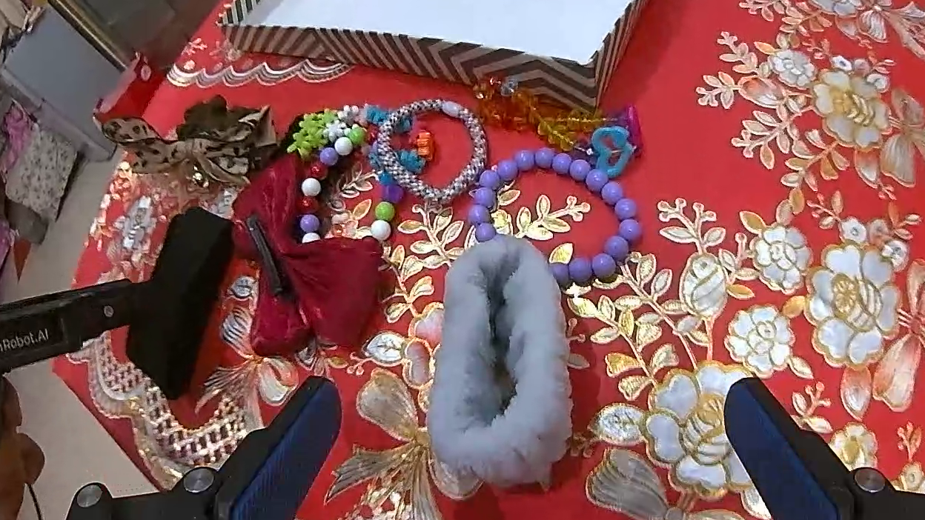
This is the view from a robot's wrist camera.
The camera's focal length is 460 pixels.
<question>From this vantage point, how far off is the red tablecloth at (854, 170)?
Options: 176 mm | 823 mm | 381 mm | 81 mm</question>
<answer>176 mm</answer>
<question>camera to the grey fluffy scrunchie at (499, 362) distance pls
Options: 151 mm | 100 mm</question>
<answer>151 mm</answer>
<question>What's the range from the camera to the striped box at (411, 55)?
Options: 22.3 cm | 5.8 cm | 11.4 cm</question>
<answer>22.3 cm</answer>
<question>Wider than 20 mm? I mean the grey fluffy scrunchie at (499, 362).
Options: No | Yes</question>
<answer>Yes</answer>
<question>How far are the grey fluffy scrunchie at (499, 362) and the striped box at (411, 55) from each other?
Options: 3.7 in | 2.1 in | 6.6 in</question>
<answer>6.6 in</answer>
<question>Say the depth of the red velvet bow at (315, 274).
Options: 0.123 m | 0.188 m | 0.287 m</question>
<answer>0.188 m</answer>
